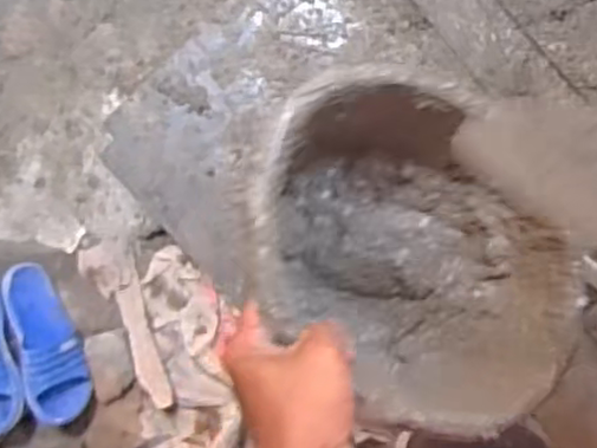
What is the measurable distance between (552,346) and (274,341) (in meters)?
0.212

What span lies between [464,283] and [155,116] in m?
0.879

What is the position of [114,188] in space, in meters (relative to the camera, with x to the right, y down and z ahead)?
(-0.330, -0.066, 1.414)

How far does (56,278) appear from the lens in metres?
1.426

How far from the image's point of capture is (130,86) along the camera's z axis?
1392 mm

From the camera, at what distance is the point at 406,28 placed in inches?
51.98

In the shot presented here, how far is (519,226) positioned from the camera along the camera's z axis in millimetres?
600

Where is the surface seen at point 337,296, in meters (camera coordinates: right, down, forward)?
(0.032, 0.056, 0.630)

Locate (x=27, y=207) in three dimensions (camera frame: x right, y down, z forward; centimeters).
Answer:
(-49.3, -3.3, 144.4)

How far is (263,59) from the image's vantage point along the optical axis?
136.5cm

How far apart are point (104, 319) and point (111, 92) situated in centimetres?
40.4

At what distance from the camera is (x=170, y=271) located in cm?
140.7

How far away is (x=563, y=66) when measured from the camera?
124.3 centimetres

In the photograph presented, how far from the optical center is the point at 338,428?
42.7 cm

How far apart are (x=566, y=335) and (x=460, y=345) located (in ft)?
0.264

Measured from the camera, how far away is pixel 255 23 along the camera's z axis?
1368mm

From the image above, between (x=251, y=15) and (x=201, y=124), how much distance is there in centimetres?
21.3
